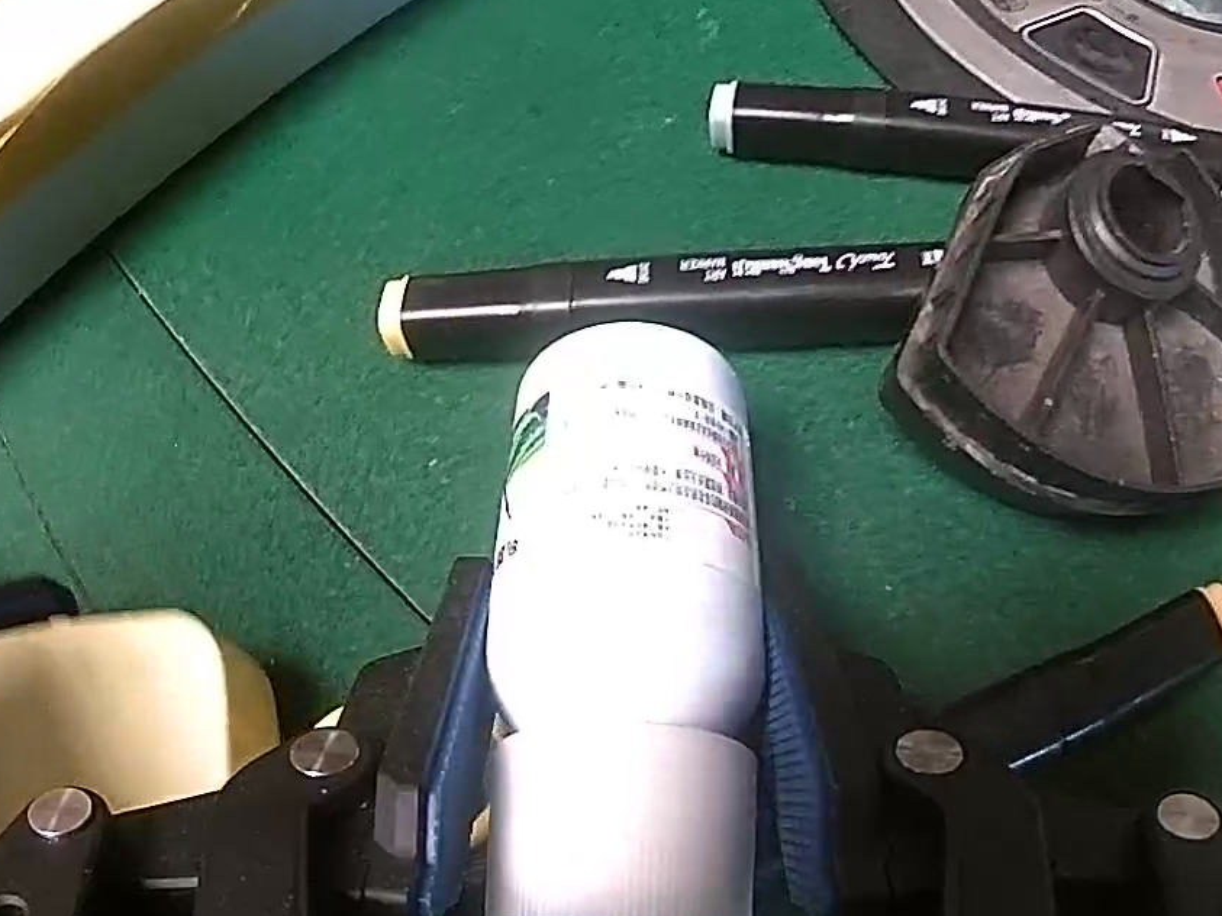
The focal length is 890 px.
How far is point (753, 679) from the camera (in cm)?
9.0
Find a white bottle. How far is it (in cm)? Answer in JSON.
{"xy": [626, 560], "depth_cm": 9.1}
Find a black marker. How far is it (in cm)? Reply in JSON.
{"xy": [844, 292], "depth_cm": 14.4}
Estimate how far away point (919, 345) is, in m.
0.123
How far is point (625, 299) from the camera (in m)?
0.148
